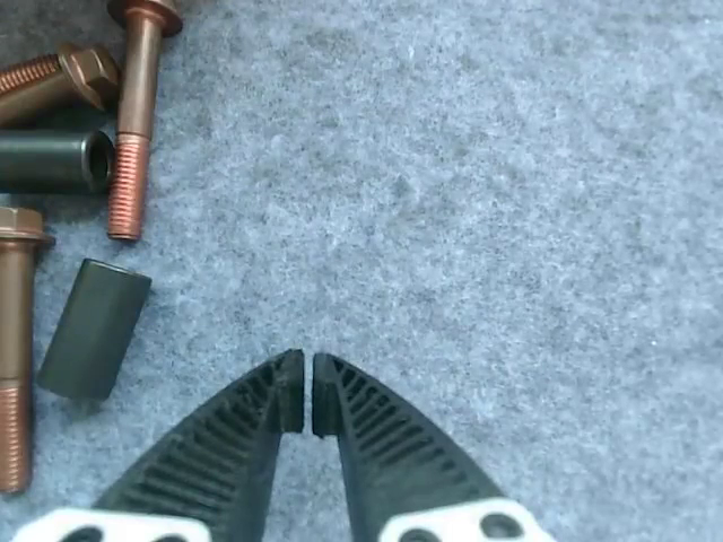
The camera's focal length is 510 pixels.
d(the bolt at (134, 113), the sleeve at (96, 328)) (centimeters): 6
